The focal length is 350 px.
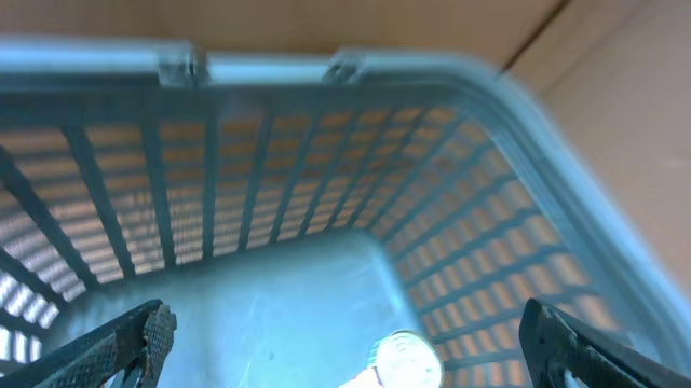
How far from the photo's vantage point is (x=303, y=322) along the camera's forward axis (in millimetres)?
387

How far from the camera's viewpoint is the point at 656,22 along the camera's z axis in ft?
1.353

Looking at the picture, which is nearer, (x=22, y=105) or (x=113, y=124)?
(x=22, y=105)

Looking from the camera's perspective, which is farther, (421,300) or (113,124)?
(421,300)

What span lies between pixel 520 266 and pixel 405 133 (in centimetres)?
15.4

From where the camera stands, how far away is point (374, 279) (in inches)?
17.42

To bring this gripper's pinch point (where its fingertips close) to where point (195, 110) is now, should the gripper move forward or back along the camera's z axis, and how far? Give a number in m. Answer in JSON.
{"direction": "forward", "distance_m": 0.121}

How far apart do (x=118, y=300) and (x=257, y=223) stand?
0.150 m

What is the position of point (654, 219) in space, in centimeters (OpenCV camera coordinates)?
(40.1, 3.2, 45.0)

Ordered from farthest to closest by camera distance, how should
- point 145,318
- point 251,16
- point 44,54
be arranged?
1. point 251,16
2. point 44,54
3. point 145,318

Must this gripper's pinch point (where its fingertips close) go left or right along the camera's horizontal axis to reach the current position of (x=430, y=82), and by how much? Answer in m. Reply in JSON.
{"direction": "right", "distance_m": 0.068}

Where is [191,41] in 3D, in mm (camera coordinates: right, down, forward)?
(-124, -123, 279)

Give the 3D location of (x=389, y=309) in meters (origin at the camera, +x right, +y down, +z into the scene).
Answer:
(0.052, 0.141, 0.428)

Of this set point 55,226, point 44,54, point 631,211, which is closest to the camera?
point 44,54

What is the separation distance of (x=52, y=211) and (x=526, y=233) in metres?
0.357

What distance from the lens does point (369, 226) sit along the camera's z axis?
1.477 feet

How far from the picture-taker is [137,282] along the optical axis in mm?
344

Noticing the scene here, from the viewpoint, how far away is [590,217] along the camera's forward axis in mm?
258

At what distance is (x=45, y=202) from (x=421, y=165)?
11.82 inches

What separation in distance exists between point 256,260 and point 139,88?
250 millimetres

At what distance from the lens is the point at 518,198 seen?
295 mm

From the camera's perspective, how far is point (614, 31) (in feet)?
1.470

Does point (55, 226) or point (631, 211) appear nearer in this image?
point (55, 226)

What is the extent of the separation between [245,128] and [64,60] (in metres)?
0.103

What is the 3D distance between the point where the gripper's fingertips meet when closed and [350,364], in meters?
0.324

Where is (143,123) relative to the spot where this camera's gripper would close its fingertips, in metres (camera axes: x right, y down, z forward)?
(-0.121, -0.077, 0.114)

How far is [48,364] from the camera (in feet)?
0.204
